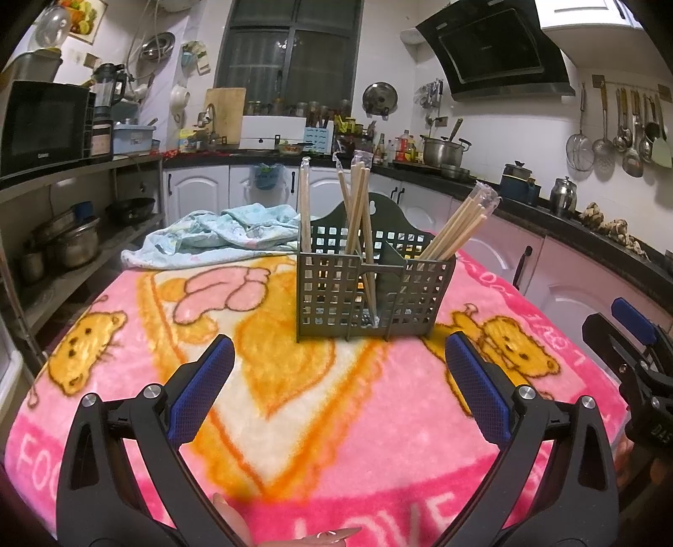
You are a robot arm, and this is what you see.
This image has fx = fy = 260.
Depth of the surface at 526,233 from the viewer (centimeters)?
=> 50.7 centimeters.
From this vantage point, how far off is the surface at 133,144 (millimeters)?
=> 878 millimeters.
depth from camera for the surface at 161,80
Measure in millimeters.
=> 1110 millimeters.
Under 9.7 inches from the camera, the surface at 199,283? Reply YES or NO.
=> NO.
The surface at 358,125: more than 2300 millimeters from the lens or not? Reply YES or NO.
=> NO.
